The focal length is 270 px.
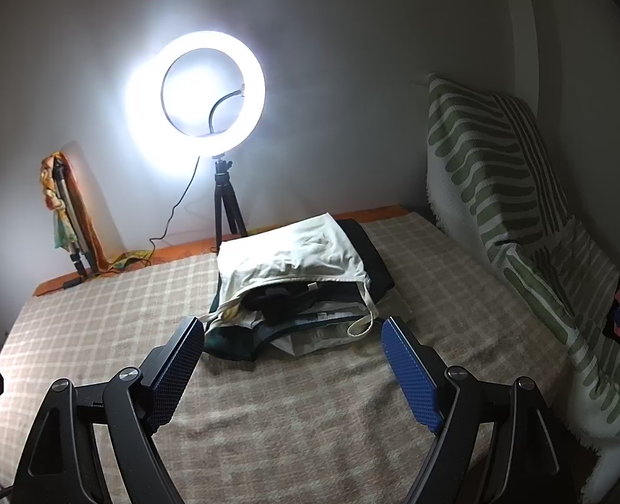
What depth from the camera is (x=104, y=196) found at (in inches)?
19.10

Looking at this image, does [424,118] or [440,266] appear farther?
[424,118]

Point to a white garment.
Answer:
(294, 250)

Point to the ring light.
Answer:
(194,90)

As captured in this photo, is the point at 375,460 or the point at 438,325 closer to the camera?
the point at 375,460

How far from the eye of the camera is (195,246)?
1.984ft

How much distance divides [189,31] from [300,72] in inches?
9.97

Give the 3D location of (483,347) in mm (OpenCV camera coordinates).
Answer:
(282, 155, 352)

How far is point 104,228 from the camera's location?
1.712 ft

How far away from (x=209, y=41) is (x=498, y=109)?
2.443 feet

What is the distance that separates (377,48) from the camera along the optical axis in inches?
18.82

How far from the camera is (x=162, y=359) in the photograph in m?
0.08

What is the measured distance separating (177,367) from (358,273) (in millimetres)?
329

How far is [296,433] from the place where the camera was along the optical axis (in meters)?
0.28

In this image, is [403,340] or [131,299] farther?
[131,299]

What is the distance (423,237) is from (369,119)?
12.25 inches

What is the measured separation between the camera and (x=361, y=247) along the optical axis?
0.42 meters

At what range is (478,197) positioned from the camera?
54.2 cm

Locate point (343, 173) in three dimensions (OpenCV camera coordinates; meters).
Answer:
(0.084, -0.196, 0.653)
